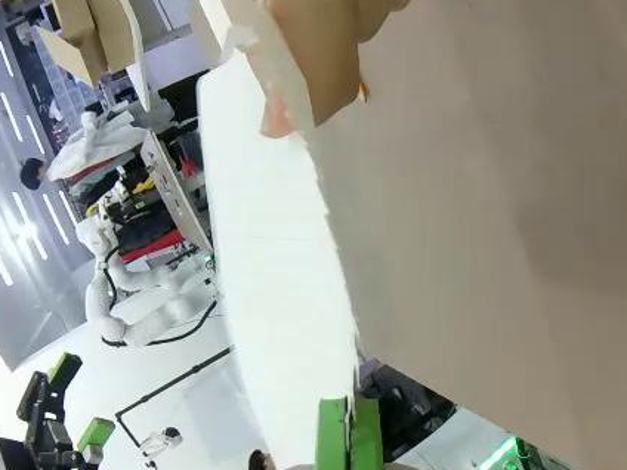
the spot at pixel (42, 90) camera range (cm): 510.5
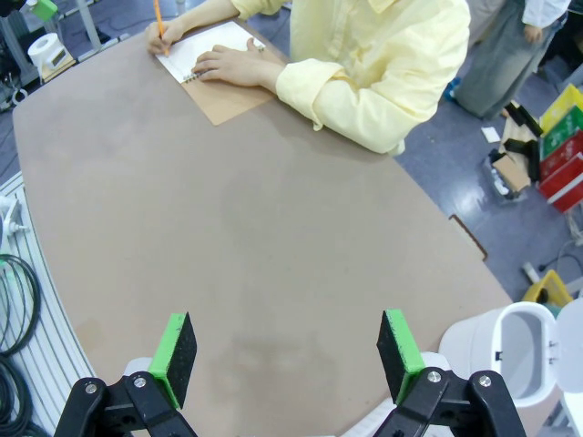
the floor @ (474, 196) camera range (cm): 167.4
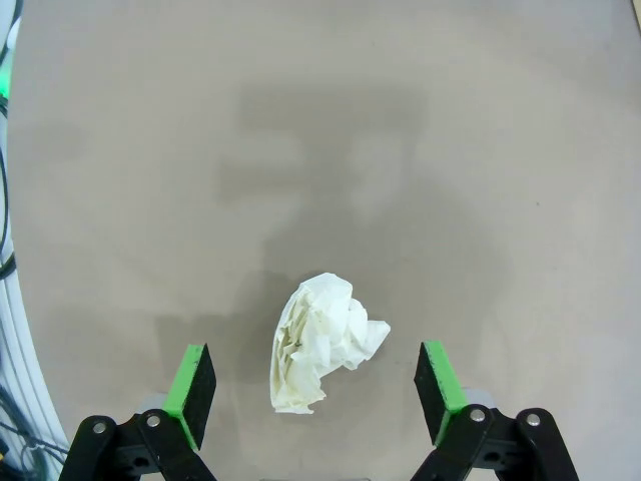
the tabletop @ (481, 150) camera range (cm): 14.5
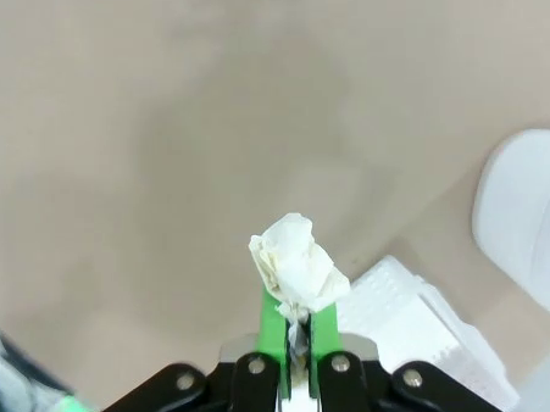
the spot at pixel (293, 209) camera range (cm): 35.1
